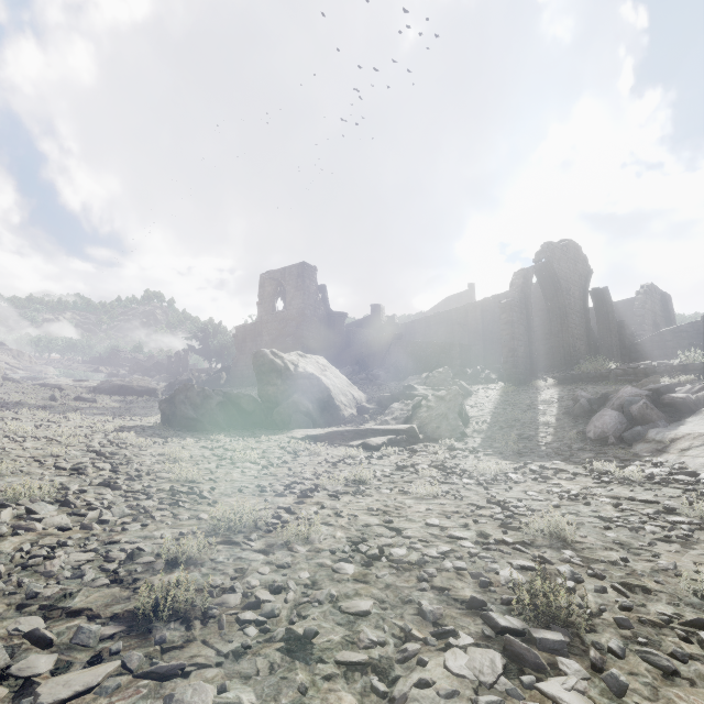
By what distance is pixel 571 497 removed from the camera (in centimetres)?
393

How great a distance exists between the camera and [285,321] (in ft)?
107

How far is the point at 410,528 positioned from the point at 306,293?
100 feet

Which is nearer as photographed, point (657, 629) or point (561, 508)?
point (657, 629)

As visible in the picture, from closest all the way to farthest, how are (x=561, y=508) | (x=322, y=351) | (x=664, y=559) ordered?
(x=664, y=559) → (x=561, y=508) → (x=322, y=351)

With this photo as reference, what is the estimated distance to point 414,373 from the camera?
2228 cm

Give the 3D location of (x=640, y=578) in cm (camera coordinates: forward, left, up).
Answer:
(218, -179, -140)

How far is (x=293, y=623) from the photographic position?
1.65 m

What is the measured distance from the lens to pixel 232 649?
1.47 meters

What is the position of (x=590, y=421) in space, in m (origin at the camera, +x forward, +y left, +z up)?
(8.05, -5.45, -1.60)

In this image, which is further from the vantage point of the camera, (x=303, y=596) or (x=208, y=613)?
(x=303, y=596)

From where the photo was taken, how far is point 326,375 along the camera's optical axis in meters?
15.9

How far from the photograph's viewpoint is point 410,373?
75.1ft

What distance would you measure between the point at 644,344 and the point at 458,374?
1179 centimetres

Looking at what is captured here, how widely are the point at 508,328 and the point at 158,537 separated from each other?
15715 mm

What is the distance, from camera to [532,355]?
15852 millimetres

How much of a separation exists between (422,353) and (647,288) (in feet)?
60.8

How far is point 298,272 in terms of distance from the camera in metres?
32.8

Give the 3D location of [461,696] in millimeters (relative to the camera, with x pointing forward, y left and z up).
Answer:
(1265, -393, -1239)

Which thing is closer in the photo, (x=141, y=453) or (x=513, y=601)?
(x=513, y=601)

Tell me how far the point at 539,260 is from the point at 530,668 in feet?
65.7

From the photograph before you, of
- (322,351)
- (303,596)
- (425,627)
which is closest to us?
(425,627)

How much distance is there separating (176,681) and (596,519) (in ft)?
11.5
